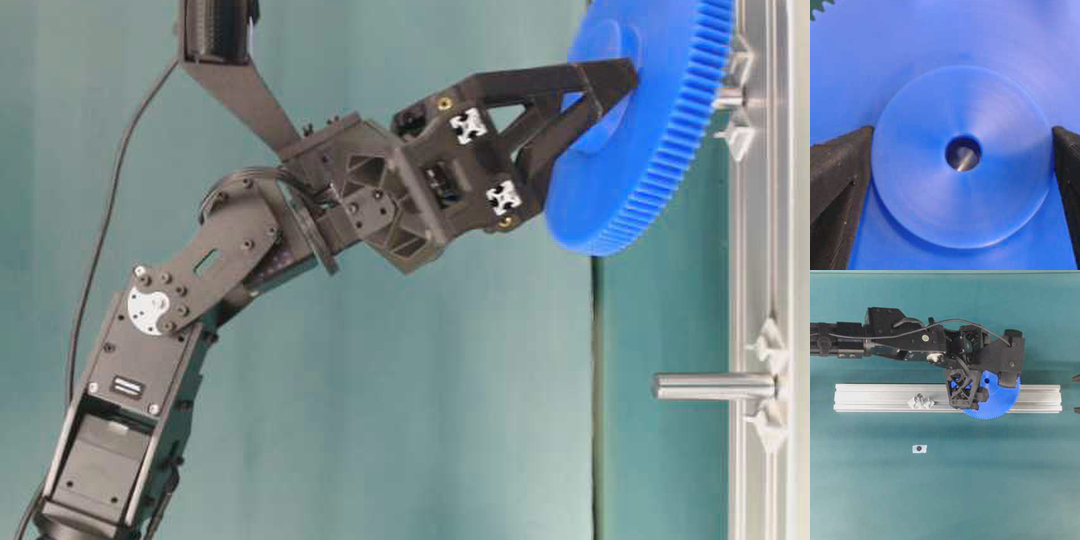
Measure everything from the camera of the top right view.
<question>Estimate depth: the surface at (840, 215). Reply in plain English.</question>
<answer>The surface at (840, 215) sits 141 mm from the camera.</answer>
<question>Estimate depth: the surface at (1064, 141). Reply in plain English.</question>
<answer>The surface at (1064, 141) sits 142 mm from the camera.</answer>
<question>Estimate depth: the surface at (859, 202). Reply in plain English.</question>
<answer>The surface at (859, 202) sits 152 mm from the camera.</answer>
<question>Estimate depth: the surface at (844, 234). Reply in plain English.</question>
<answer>The surface at (844, 234) sits 140 mm from the camera.</answer>
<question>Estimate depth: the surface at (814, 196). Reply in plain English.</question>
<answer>The surface at (814, 196) sits 119 mm from the camera.</answer>
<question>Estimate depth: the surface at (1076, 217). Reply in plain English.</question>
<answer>The surface at (1076, 217) sits 136 mm from the camera.</answer>
